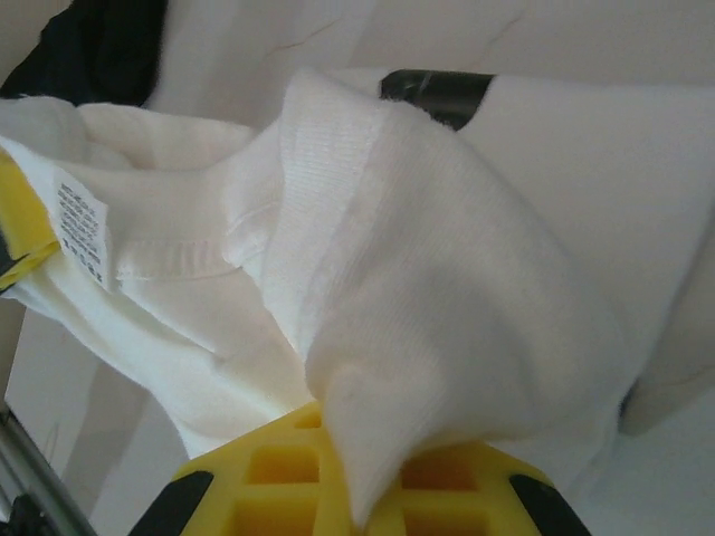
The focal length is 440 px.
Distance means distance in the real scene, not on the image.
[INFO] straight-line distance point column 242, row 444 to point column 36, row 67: 0.639 m
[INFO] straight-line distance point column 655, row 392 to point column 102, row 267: 0.177 m
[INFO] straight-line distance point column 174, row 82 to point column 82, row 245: 0.350 m
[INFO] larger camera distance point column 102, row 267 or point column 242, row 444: point column 102, row 267
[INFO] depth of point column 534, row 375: 0.074 m
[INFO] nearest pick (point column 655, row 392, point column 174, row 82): point column 655, row 392
